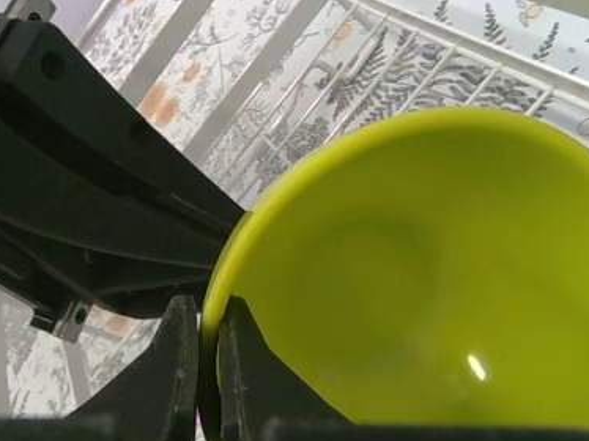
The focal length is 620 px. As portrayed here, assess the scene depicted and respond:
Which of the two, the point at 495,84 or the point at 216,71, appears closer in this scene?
the point at 495,84

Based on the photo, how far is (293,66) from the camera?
16.40 inches

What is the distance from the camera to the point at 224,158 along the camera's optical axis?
42.9 cm

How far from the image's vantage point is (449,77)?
0.32m

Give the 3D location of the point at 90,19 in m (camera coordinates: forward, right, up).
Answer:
(0.754, -0.256, 0.252)

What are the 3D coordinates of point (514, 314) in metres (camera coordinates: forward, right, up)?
(0.172, 0.058, -0.025)

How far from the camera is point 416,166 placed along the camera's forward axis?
0.15 metres

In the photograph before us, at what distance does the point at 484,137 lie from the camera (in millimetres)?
142

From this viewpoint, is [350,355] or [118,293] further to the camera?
[118,293]

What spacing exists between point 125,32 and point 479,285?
1.942 feet

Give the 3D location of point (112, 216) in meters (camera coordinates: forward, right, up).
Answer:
(0.173, -0.052, 0.001)

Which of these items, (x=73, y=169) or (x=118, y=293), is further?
(x=118, y=293)

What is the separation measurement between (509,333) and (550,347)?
10 mm

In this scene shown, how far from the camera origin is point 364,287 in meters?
0.17

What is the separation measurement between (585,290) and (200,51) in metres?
0.42

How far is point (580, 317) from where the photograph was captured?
6.41 inches

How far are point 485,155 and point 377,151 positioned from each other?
0.03 m

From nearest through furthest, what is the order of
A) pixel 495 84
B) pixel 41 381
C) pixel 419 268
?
pixel 419 268 < pixel 495 84 < pixel 41 381

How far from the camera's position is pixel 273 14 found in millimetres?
462

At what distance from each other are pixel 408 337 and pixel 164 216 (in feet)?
0.26

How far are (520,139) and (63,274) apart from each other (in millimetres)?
135

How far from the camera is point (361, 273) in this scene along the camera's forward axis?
17.1 centimetres

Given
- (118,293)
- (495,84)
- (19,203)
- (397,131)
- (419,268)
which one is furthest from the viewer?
(495,84)
